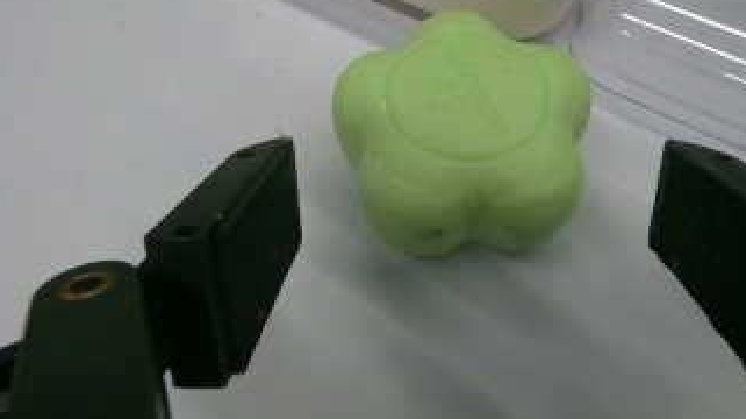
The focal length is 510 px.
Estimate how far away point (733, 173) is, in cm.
8.2
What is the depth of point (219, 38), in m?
0.174
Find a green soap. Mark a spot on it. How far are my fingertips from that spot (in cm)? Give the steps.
Where the fingertips would meet: pixel (471, 180), depth ~ 11.2 cm
Green soap: pixel (463, 133), depth ~ 11.1 cm
Ahead = object depth - fingertip depth = 11.1 - 11.2 = -0.1 cm
Right of the fingertips ~ -0.2 cm
Down from the fingertips ~ -1.0 cm
Distance = sqrt(ahead**2 + right**2 + down**2) = sqrt((-0.1)**2 + (-0.2)**2 + (-1.0)**2) = 1.0 cm
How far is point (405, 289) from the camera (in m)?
0.128
